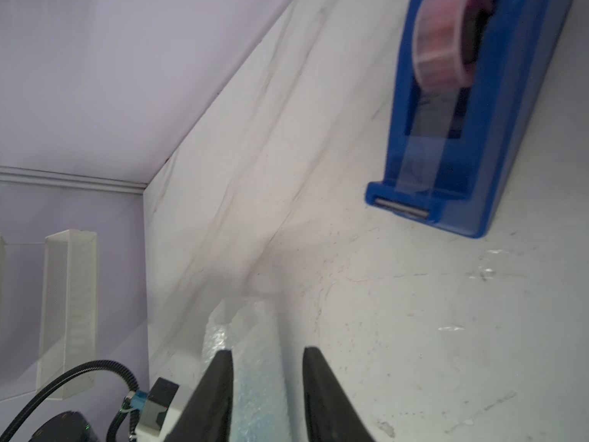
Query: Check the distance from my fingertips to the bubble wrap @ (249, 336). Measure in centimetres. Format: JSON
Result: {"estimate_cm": 17.4}
